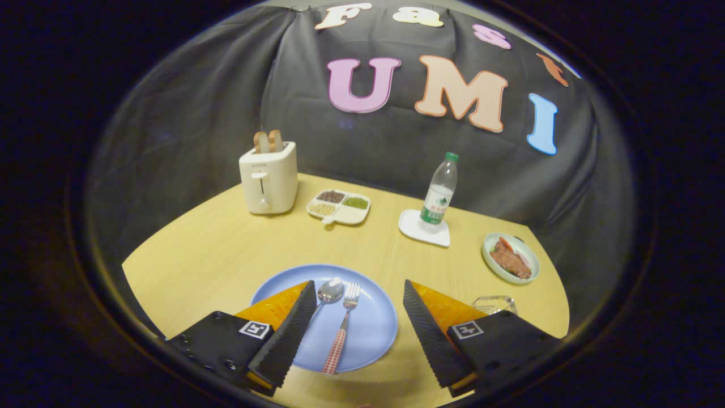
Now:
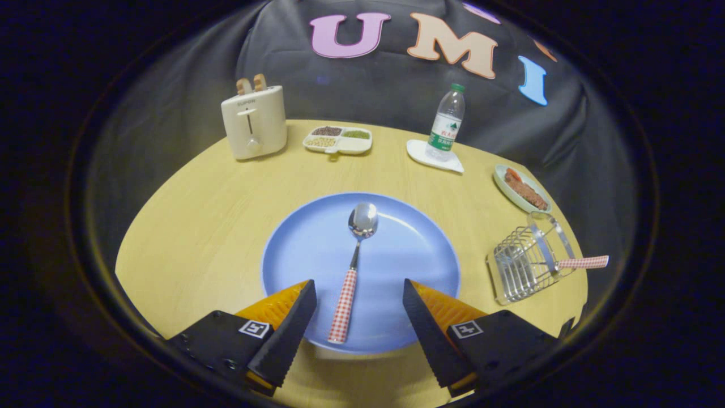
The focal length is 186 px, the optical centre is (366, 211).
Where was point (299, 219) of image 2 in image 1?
[287, 281]
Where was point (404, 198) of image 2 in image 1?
[380, 271]
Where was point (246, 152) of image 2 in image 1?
[258, 208]
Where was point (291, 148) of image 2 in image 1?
[297, 209]
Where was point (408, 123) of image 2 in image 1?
[410, 187]
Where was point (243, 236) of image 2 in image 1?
[244, 283]
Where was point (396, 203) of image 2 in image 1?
[366, 278]
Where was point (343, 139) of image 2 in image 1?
[342, 208]
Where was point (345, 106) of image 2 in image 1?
[354, 167]
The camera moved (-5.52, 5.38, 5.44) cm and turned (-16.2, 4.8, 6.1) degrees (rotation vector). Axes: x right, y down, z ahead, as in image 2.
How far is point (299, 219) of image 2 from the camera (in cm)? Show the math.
Match in image 1: (287, 281)
Lens distortion: too large to triangulate
Depth by eye ≈ 21.7 cm
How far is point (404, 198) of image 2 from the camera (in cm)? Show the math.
Match in image 1: (380, 271)
Lens distortion: too large to triangulate
Depth by eye ≈ 29.4 cm
